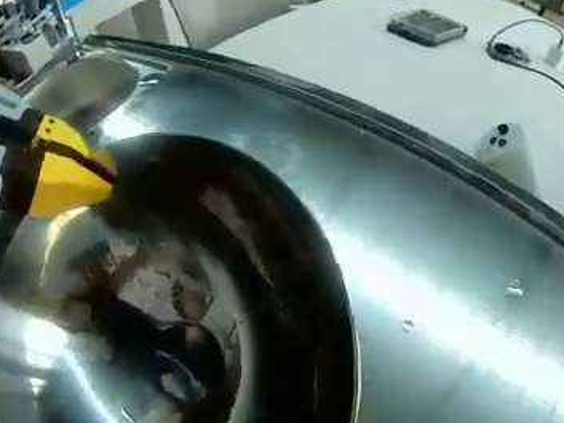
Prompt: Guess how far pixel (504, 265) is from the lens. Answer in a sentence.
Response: From the viewpoint of this photo, pixel (504, 265) is 21.4 centimeters away.

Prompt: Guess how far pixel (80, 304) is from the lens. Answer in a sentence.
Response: From the viewpoint of this photo, pixel (80, 304) is 16.1 centimeters away.

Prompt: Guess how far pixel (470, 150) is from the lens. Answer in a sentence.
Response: From the viewpoint of this photo, pixel (470, 150) is 35.3 centimeters away.

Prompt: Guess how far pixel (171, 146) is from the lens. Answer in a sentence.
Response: From the viewpoint of this photo, pixel (171, 146) is 15.8 centimeters away.

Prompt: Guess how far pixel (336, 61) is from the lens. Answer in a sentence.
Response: From the viewpoint of this photo, pixel (336, 61) is 49.2 centimeters away.

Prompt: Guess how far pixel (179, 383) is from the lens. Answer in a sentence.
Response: From the viewpoint of this photo, pixel (179, 383) is 14.6 centimeters away.

